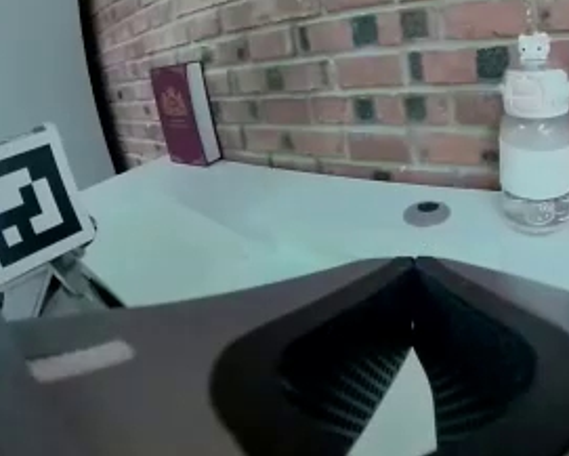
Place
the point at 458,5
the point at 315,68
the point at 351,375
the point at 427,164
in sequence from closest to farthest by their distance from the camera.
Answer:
the point at 351,375, the point at 458,5, the point at 427,164, the point at 315,68

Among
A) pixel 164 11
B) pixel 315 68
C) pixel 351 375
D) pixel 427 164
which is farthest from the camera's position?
pixel 164 11

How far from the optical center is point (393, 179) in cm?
47.0

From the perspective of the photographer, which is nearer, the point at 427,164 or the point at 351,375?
the point at 351,375

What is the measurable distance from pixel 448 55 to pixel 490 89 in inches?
2.75

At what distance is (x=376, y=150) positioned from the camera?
1.512 ft

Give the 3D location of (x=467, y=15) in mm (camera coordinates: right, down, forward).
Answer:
(199, -238, 264)

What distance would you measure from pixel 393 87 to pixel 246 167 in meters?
0.367

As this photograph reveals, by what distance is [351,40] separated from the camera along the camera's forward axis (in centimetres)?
38.6

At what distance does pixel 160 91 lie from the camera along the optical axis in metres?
0.702

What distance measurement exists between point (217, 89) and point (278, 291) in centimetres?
63.4

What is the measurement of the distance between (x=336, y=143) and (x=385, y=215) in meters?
0.170

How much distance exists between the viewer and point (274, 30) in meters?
0.468

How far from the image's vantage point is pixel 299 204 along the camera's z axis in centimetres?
48.2

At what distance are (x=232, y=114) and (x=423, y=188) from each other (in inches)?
16.46

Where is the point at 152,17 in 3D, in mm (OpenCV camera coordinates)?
(-362, -463, 693)

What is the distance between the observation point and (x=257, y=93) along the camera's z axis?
56.8 cm

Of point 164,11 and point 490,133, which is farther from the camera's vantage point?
point 164,11

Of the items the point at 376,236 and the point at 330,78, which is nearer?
the point at 376,236

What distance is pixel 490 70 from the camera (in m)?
0.284

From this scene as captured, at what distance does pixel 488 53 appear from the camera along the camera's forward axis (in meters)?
0.274

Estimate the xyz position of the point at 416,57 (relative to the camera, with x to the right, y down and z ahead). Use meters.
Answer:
(0.159, -0.211, 0.337)

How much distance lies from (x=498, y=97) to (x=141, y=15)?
854 millimetres
